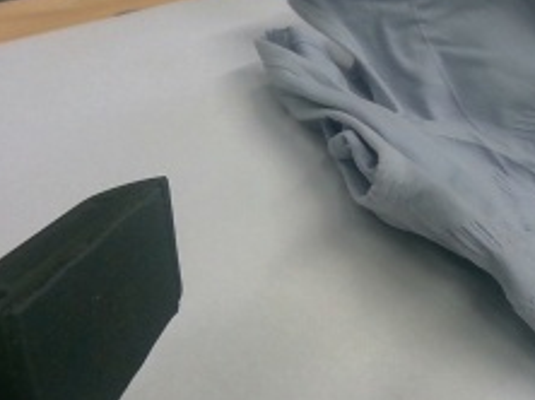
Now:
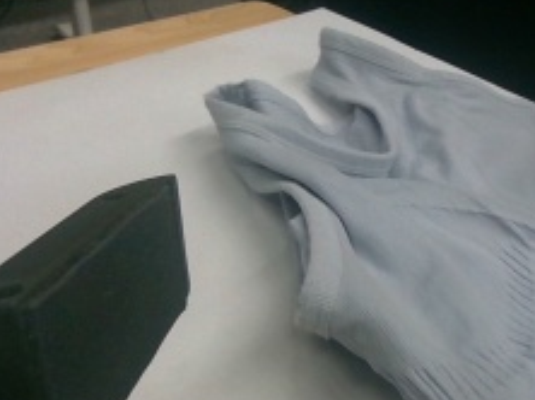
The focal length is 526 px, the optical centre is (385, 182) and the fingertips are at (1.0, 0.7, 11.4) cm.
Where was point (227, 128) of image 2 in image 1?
[274, 66]
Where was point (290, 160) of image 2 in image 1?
[330, 94]
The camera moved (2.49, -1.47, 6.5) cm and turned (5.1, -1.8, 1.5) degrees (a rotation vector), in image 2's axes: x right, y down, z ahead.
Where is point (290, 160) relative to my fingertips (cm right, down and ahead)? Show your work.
Same point in image 1: (330, 94)
Lens distortion: small
Corrected for the turn = (330, 94) rotated by (-5.1, 1.8, -1.5) degrees = (346, 143)
Disparity in x = 346 - 290 = 56 px
Pixels from centre = 346 - 385 = -39 px
Depth = (focal length * move right - pixels from centre * move ahead) / disparity = (526 * 2.49 - (-39) * 6.5) / 56 = (1309.74 - (-253.5)) / 56 = 1563.24 / 56 = 27.9 cm
Right of the camera = (x - centre x) * depth / focal length = (290 - 385) * 27.9 / 526 = -5.0 cm
Down from the camera = (y - centre y) * depth / focal length = (160 - 182) * 27.9 / 526 = -1.2 cm
From the fingertips = (right, down, depth) - fingertips = (-5.0, -1.2, 27.9) - (1.0, 0.7, 11.4) = (-6.0, -1.9, 16.5) cm
Is that point where the fingertips would close? no
